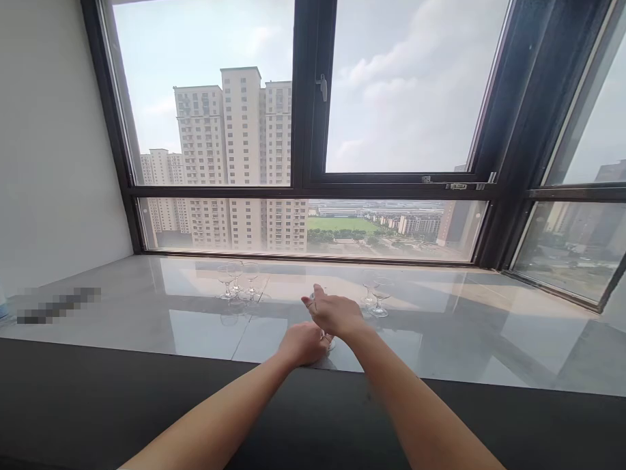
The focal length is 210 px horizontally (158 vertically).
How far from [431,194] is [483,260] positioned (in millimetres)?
489

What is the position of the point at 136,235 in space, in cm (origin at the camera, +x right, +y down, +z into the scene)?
(-98.0, 0.0, 104.4)

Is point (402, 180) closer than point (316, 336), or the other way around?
point (316, 336)

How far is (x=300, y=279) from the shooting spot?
2.646 ft

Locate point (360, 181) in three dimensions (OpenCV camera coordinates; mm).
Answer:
(204, -313, 979)

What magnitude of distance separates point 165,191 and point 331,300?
111.4 cm

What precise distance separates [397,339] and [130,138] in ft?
6.370

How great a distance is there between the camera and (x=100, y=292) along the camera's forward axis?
592 millimetres

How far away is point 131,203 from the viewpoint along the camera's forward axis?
962 mm

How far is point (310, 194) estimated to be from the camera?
0.961m

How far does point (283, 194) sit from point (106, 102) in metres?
0.918

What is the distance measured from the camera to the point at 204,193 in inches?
40.81

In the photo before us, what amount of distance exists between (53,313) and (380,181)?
138.8 centimetres

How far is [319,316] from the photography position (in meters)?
0.392

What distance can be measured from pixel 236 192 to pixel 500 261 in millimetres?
1306

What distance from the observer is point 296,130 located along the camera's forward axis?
86.8 centimetres

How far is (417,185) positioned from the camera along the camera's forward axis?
100.6 cm

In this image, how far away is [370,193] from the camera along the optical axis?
1.012 metres

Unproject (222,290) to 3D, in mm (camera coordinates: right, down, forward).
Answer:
(-314, 255, 698)
